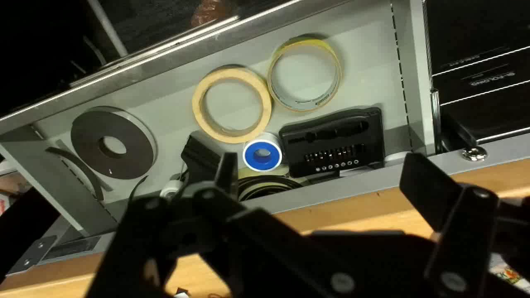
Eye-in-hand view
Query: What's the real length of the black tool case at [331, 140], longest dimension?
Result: 132 mm
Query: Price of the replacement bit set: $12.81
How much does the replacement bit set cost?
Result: $12.81
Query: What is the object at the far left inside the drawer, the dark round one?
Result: It is a wide, dark roll that looks like a coil of black tape or strip.
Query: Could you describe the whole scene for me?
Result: A gripper with dark fingers is held over an open grey drawer containing several round rolls and a black case of small metal bits. A strip of light wood runs below the drawer, and dark items sit off to the right.
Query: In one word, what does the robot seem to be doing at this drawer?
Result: Reaching
